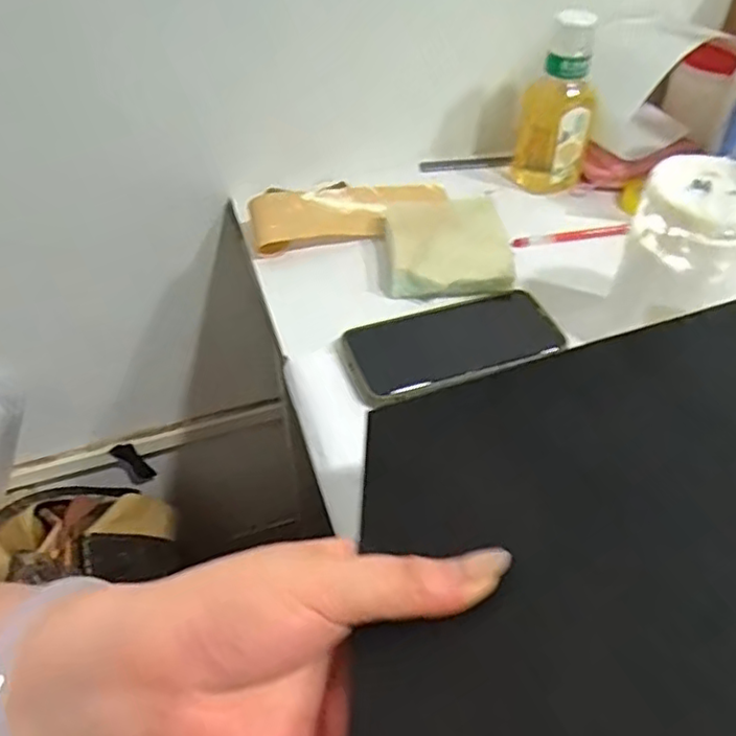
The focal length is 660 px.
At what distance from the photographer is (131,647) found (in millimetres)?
237

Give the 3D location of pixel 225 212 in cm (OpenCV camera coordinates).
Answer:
(-14.5, -15.8, 67.7)

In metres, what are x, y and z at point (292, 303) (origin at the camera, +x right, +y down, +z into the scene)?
(-0.075, -0.063, 0.652)

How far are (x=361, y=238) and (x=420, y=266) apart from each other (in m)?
0.097

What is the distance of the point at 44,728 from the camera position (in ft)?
0.781

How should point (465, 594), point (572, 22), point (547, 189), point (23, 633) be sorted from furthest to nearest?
point (547, 189) > point (572, 22) > point (23, 633) > point (465, 594)

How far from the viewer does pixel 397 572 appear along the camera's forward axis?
23.3 cm

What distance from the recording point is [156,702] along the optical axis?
0.739 ft

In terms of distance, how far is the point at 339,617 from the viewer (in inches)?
9.05

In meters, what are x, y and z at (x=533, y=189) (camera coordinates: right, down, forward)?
(0.171, -0.184, 0.687)

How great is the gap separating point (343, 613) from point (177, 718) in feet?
0.214

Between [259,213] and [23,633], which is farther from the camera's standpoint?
[259,213]

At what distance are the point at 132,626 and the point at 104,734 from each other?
36 millimetres

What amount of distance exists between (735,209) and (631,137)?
221mm

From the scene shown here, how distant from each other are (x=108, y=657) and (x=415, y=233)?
0.414 metres

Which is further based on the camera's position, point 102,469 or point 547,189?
point 102,469

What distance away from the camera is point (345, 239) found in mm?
615

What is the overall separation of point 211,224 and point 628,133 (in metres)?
0.423

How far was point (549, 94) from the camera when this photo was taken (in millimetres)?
624

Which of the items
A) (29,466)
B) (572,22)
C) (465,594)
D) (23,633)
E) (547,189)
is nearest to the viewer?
(465,594)

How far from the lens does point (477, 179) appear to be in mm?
709

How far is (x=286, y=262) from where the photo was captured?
2.013ft
